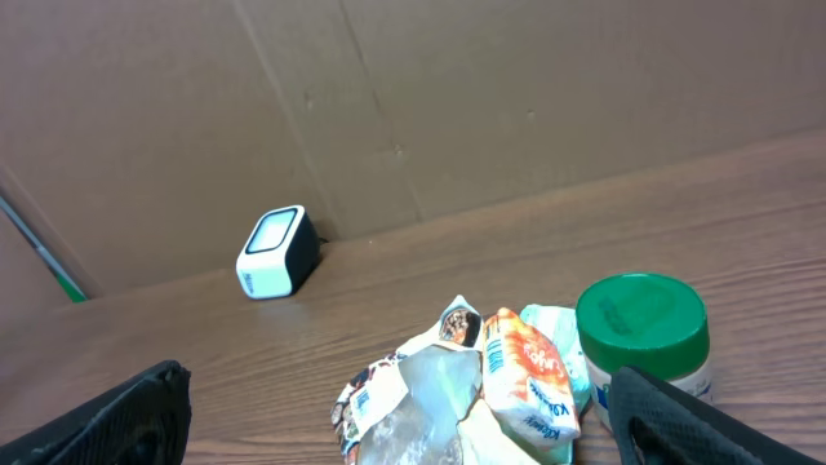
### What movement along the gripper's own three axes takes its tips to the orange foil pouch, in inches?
2.7 to the right, 4.5 down, 4.2 forward

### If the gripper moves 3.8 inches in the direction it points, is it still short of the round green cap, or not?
yep

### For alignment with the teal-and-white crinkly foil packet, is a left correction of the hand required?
nope

